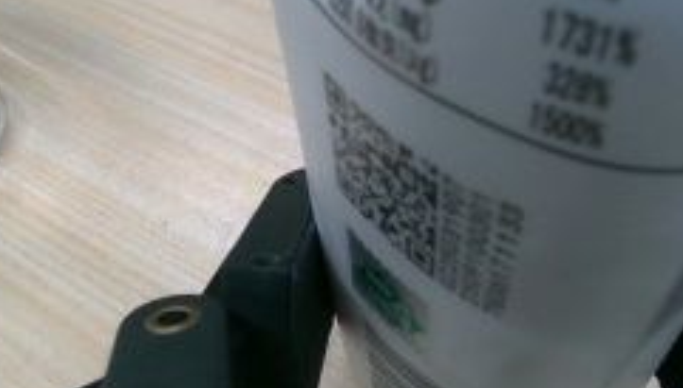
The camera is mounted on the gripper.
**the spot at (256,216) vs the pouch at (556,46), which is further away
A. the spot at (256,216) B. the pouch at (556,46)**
A. the spot at (256,216)

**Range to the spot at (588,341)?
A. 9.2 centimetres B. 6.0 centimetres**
B. 6.0 centimetres

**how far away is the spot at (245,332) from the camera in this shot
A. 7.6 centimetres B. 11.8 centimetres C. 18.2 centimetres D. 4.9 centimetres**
A. 7.6 centimetres

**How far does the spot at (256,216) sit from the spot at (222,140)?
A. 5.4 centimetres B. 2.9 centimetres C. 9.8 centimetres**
C. 9.8 centimetres

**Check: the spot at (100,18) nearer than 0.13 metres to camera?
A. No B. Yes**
A. No

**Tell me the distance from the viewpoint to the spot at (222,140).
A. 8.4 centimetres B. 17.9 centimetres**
B. 17.9 centimetres

